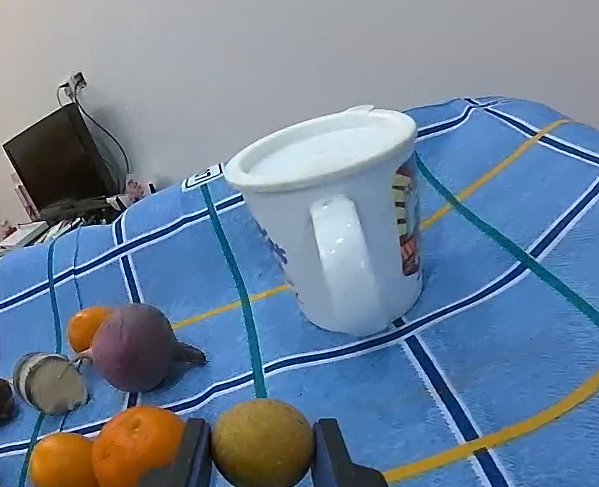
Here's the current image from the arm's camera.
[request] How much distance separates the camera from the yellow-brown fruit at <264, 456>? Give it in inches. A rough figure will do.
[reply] 4
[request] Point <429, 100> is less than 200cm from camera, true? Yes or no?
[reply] yes
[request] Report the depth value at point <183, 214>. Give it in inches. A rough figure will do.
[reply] 13
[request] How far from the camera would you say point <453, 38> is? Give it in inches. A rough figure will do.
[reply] 37
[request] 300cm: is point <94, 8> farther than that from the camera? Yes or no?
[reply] no
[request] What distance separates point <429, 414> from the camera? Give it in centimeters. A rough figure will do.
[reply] 17
